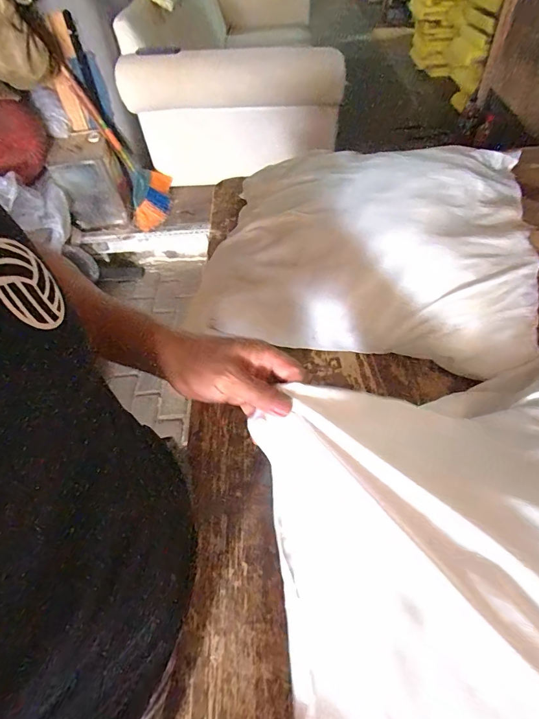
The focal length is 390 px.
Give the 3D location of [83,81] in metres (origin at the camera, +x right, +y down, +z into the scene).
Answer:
(-0.732, -1.100, 1.486)

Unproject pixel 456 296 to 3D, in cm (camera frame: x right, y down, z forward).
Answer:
(30.0, -10.3, 60.6)

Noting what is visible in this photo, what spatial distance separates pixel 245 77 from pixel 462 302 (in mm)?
1490

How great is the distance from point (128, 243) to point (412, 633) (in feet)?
6.01

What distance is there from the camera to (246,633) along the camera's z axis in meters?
0.51

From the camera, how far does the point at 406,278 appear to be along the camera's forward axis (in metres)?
0.62

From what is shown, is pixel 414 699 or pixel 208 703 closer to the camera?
pixel 414 699

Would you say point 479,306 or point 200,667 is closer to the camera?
point 200,667

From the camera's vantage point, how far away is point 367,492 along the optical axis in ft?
1.13

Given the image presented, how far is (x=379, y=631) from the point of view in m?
0.33

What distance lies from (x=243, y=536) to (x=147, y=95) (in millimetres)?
1769

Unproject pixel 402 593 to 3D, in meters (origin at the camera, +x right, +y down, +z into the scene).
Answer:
(0.109, 0.189, 0.332)

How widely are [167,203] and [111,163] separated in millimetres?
289

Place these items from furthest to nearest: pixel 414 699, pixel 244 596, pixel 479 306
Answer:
pixel 479 306
pixel 244 596
pixel 414 699

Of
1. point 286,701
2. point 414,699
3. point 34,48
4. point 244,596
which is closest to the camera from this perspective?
point 414,699

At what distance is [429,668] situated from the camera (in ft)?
1.05

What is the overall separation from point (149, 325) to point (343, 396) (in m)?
0.20

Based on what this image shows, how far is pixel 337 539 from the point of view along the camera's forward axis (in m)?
0.34

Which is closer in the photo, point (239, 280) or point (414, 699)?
point (414, 699)

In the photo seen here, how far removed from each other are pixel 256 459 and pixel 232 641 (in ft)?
0.72

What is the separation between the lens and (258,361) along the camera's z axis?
363 mm

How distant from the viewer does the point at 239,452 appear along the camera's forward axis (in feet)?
2.07

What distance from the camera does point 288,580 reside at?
0.32m
